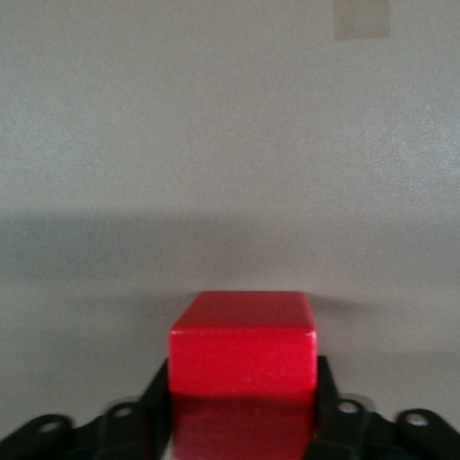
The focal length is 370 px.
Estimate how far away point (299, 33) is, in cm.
15.8
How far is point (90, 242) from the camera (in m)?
0.166
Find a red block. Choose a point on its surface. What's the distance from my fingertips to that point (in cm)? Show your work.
Where the fingertips would meet: pixel (247, 374), depth ≈ 16.4 cm
Red block: pixel (242, 347), depth ≈ 12.4 cm
Forward = object depth - fingertip depth = 12.4 - 16.4 = -4.0 cm
Right of the fingertips ≈ 0.1 cm
Down from the fingertips ≈ -2.5 cm
Distance = √(forward² + right² + down²) = √((-4.0)² + 0.1² + (-2.5)²) = 4.7 cm
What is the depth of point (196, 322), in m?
0.129
